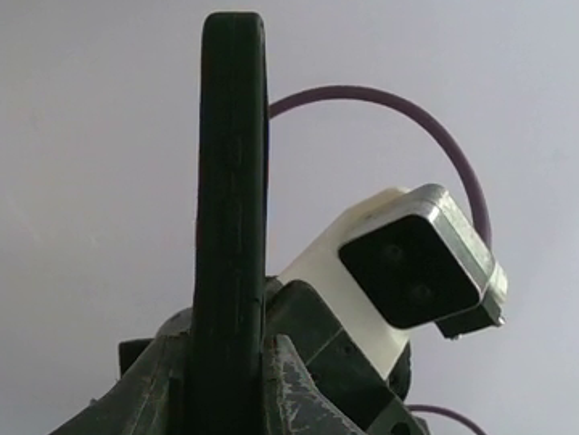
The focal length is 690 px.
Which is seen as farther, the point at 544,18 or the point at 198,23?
the point at 544,18

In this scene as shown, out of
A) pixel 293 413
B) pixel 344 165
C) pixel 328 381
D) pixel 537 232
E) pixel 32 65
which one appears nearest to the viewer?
pixel 293 413

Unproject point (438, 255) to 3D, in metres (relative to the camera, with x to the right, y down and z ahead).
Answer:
(0.051, 0.013, 0.241)

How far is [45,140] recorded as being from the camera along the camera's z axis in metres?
0.750

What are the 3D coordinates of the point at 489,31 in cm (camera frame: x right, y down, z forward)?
(23.8, -22.2, 84.0)

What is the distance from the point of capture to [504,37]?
844 mm

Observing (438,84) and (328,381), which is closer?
(328,381)

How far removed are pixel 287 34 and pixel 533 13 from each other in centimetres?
30.4

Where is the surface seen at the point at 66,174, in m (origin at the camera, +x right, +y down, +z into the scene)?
(-0.248, -0.047, 0.757)

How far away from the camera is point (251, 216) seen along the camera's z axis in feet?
0.362

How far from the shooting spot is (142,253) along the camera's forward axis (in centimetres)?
78.0

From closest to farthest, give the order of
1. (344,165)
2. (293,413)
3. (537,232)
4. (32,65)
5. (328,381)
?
1. (293,413)
2. (328,381)
3. (32,65)
4. (344,165)
5. (537,232)

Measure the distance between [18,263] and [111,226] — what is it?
0.110 meters

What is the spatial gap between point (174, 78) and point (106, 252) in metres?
0.209

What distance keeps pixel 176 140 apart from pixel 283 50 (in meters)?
0.161

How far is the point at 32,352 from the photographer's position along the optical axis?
0.764 m

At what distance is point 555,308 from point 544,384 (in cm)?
9.8

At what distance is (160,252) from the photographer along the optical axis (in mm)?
784

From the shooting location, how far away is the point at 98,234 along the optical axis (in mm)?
769

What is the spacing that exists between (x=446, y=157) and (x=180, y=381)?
0.767 meters

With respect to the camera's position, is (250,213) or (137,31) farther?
(137,31)

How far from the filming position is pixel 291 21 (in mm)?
794

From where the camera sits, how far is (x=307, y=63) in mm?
801
